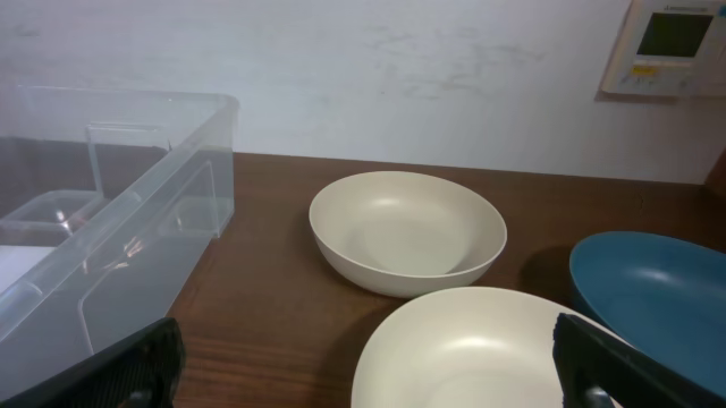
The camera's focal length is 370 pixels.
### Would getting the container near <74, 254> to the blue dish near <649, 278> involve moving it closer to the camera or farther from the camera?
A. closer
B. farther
B

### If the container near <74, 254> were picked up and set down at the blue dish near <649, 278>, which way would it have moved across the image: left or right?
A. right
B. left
A

